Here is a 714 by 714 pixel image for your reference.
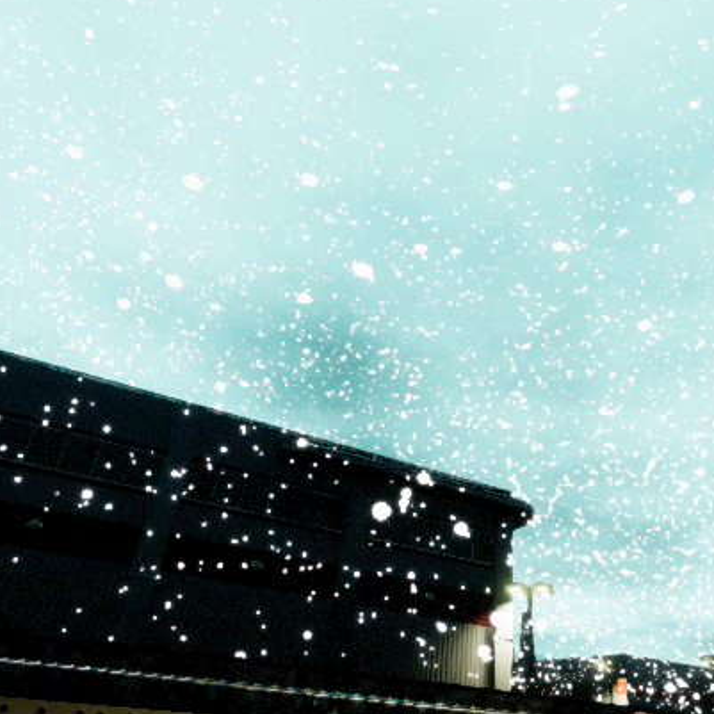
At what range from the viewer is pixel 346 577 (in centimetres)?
2362

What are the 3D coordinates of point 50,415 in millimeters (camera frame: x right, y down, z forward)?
(-11638, 2593, 23150)

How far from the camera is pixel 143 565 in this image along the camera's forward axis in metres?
21.3

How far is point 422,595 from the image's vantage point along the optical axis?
24606mm

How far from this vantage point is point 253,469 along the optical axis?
81.6 ft

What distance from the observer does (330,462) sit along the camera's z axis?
24978mm

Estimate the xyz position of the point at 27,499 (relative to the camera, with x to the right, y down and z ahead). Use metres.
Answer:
(-11.75, 5.43, 21.36)

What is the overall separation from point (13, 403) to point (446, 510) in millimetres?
18787

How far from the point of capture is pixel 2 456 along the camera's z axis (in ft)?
72.0

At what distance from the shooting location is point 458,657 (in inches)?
933

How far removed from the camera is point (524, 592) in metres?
26.0

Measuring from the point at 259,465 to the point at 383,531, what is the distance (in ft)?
21.2

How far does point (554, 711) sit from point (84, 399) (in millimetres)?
24218

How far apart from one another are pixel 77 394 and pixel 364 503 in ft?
41.4

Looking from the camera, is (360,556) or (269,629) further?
(360,556)

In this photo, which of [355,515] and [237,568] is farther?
[355,515]

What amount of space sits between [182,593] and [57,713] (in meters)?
21.6

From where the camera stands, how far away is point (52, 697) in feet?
6.87

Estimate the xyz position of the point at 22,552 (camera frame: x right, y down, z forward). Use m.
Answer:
(-11.57, 7.10, 20.42)

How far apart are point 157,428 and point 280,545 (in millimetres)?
7043
